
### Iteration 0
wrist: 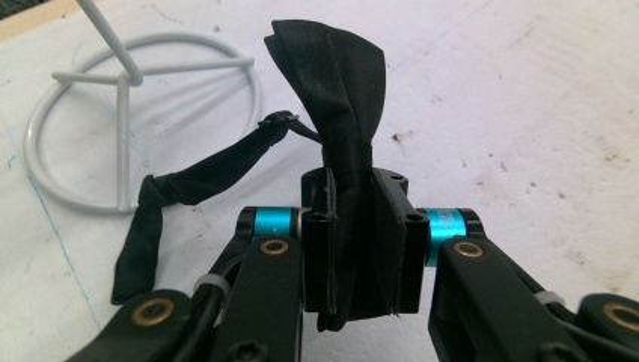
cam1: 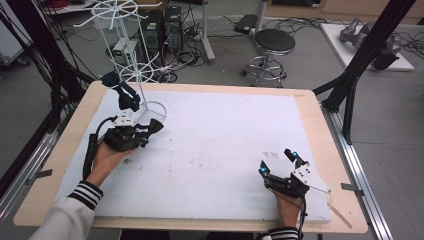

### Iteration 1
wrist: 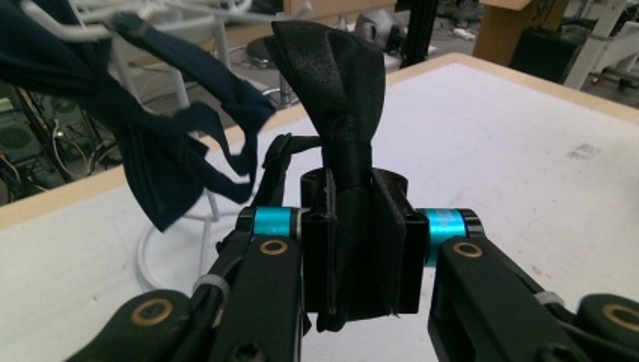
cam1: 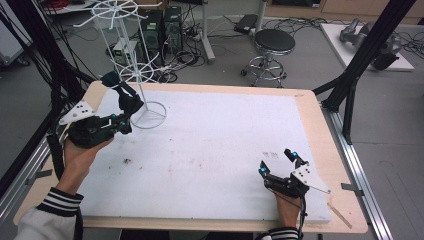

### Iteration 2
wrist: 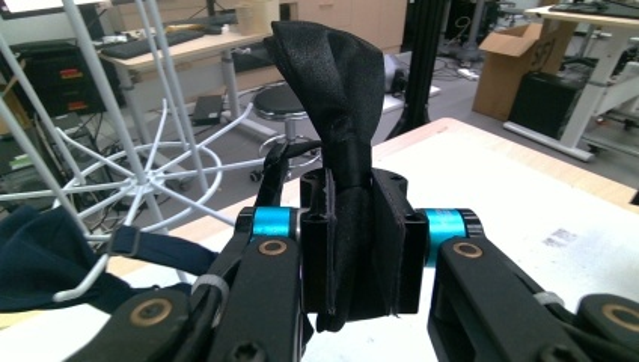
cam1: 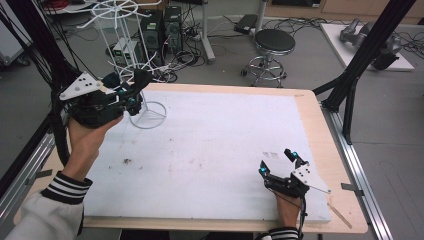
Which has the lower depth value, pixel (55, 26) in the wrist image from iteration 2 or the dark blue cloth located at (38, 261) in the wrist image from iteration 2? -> The dark blue cloth located at (38, 261) in the wrist image from iteration 2 is closest.
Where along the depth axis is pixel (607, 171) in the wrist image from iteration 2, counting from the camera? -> It's about 66.8 in away.
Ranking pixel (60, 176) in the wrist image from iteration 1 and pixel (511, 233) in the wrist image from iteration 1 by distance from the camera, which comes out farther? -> Probably pixel (60, 176) in the wrist image from iteration 1.
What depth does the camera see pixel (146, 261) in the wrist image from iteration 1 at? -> Roughly 11.4 in.
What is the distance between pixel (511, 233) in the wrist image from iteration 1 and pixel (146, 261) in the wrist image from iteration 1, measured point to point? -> Approximately 13.6 in.
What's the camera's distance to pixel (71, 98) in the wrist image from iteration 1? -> I'd estimate 5.1 in.
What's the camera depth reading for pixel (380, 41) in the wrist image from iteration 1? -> The depth is 92.1 in.
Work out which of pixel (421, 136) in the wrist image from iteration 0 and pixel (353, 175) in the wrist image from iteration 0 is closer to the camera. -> Pixel (353, 175) in the wrist image from iteration 0, by the look of it.
